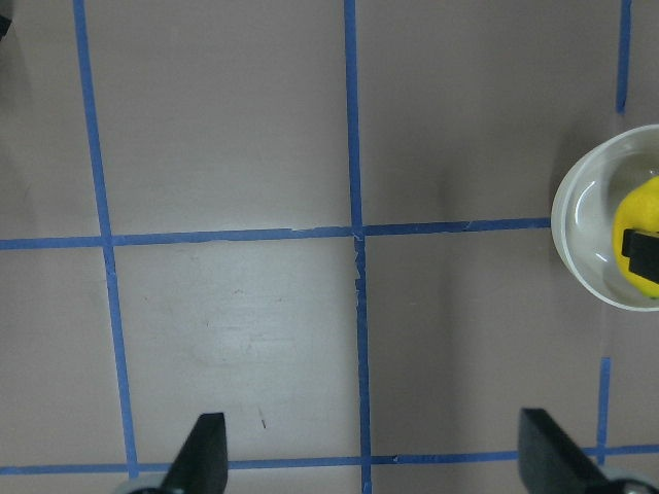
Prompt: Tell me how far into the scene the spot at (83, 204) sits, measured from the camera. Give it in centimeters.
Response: 45.0cm

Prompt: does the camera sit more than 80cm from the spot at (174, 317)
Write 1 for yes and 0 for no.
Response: 0

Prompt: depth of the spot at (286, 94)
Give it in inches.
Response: 17.0in

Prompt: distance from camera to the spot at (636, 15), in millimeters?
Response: 420mm

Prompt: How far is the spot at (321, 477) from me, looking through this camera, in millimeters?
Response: 494mm

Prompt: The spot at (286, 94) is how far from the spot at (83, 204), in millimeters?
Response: 217mm

